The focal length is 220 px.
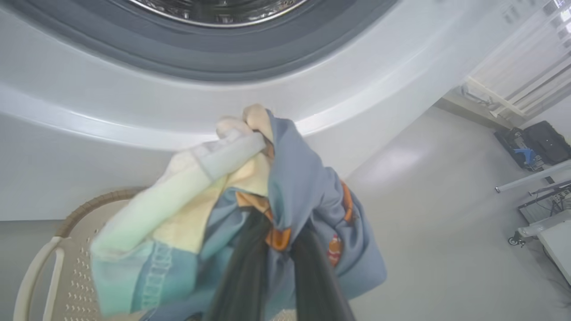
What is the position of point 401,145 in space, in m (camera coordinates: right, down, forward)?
(0.533, -0.120, 0.991)

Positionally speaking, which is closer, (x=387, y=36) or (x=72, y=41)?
(x=72, y=41)

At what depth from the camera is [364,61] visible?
0.223m

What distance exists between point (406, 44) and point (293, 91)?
0.406ft

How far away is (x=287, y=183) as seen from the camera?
0.078 metres

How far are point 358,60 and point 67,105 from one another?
0.279 m

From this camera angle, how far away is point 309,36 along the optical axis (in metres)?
0.188

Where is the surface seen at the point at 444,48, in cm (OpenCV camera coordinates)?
(16.0, -12.4, 21.0)

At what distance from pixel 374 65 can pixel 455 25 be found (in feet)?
0.255

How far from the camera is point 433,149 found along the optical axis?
43.43 inches

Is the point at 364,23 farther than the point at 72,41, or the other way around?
the point at 364,23

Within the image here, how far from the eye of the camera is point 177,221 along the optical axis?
7.9 cm

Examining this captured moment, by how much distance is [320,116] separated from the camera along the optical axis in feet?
0.874

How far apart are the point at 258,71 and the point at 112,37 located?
0.380 feet

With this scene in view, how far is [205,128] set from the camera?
0.248 metres

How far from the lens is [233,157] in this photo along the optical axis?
8.3cm

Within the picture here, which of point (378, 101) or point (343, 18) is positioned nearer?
point (343, 18)
